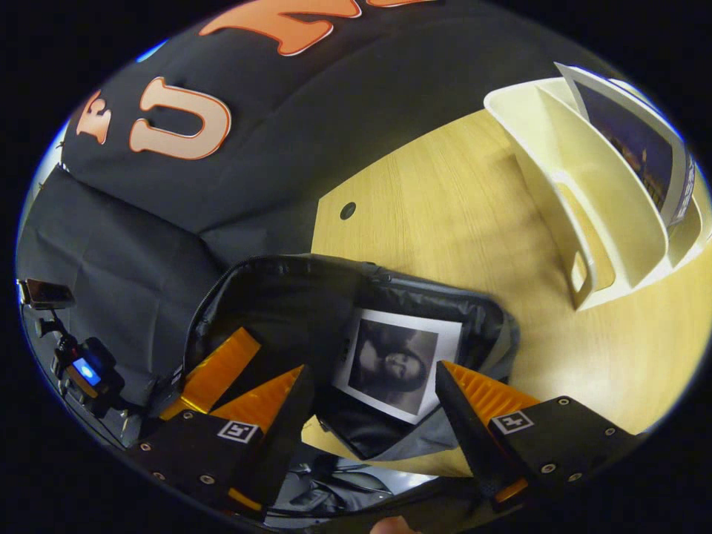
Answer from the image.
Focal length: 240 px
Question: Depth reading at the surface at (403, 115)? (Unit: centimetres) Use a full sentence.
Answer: From the viewpoint of this photo, the surface at (403, 115) is 43.9 cm away.

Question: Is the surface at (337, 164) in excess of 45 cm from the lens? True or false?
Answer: true

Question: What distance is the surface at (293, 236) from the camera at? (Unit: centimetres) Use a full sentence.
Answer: The surface at (293, 236) lies at roughly 93.2 cm from the camera.

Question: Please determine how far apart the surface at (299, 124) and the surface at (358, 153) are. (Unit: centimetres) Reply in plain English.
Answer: Straight-line distance, the surface at (299, 124) to the surface at (358, 153): 18.8 cm.

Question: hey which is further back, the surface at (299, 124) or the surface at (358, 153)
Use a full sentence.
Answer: Between the surface at (299, 124) and the surface at (358, 153), the one lying at greater depth is the surface at (358, 153).

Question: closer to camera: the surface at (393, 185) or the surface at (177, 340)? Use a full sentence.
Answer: Weighing the surface at (393, 185) against the surface at (177, 340) for camera distance, the nearer is the surface at (393, 185).

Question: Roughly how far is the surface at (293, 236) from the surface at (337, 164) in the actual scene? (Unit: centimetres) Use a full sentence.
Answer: The actual distance between the surface at (293, 236) and the surface at (337, 164) is close to 42.5 cm.

